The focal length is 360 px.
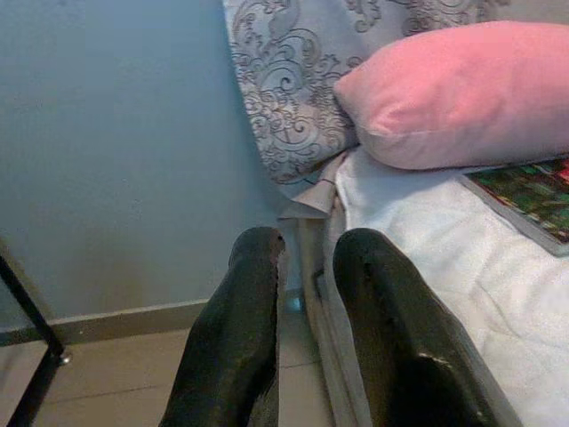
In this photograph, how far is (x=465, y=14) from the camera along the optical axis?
58.1 centimetres

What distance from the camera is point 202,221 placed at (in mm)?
878

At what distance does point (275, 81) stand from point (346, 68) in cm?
11.8

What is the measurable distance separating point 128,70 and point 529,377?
765mm

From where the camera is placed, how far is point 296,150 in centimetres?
58.9

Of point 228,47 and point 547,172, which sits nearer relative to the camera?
point 547,172

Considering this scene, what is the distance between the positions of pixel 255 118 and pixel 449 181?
0.311 metres

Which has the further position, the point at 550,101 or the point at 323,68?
the point at 323,68

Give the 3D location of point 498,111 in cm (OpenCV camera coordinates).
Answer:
(23.1, -10.7, 39.2)

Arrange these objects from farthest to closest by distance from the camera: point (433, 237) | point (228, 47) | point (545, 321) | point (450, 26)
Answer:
point (228, 47) → point (450, 26) → point (433, 237) → point (545, 321)

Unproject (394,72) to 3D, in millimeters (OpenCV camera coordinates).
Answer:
(133, -166, 437)

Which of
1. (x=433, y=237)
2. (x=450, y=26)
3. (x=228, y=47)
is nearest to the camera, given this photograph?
(x=433, y=237)

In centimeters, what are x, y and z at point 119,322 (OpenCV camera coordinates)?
(-43.6, 29.5, 97.4)

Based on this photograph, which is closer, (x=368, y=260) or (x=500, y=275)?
(x=368, y=260)

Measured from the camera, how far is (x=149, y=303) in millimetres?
966

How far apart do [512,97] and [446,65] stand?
0.255ft

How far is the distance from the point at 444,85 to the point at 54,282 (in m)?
0.960

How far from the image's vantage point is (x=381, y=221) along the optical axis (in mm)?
428

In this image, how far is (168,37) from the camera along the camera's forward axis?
2.255ft

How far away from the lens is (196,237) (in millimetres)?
894

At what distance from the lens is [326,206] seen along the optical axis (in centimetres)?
57.2

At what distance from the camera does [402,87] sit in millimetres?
408
